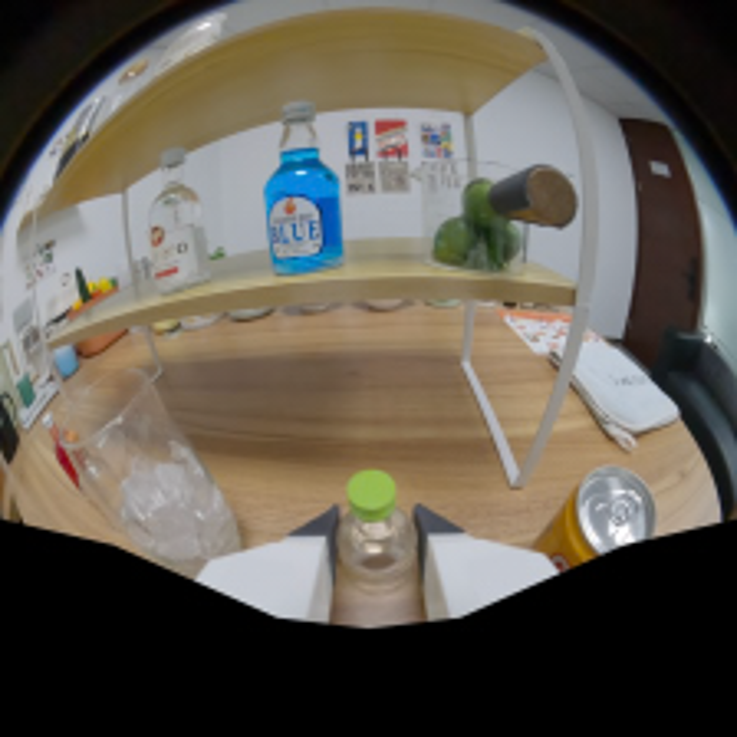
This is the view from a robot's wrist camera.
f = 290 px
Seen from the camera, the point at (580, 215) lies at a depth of 151.7 centimetres.
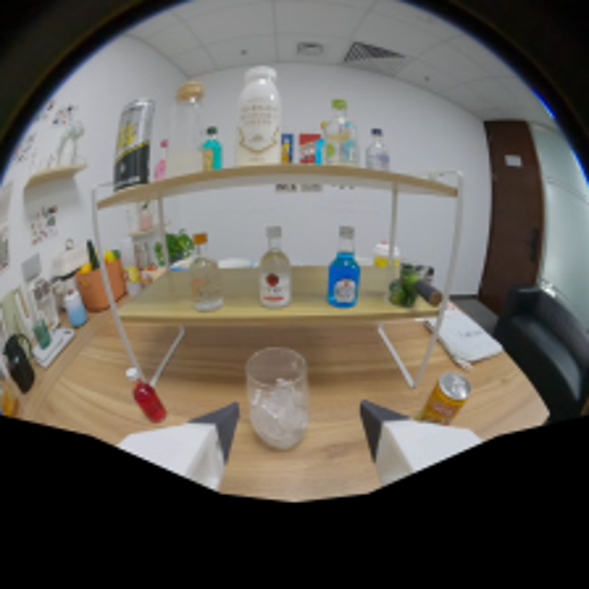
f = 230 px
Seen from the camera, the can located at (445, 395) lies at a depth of 21.5 centimetres.
